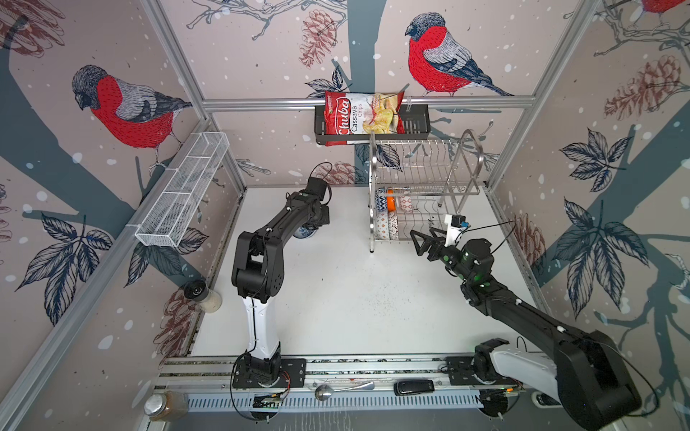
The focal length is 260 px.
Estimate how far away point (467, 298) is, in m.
0.650
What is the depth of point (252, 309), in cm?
56.9
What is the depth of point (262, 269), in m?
0.538
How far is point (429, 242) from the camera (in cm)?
72.2
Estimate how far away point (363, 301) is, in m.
0.886
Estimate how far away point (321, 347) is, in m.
0.798
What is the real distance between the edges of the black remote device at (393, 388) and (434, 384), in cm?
11.3
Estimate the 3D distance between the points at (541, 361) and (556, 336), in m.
0.117
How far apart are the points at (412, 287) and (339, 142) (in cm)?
57.4
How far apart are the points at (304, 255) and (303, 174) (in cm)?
43.2
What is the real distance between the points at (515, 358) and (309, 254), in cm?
70.0
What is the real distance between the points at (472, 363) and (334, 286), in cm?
47.2
